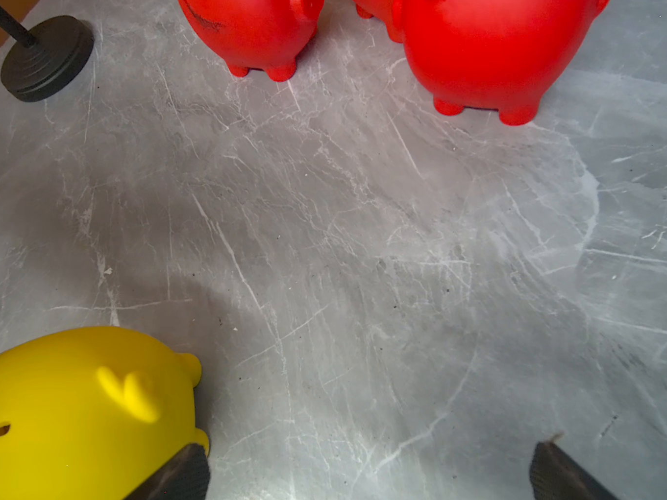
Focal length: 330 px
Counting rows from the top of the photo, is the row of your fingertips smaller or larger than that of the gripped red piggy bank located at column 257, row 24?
Larger.

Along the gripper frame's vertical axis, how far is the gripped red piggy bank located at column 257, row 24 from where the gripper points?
13.4 centimetres up.

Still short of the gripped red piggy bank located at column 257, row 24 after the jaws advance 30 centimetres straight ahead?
Nope.

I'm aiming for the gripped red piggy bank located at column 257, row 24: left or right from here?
Left.

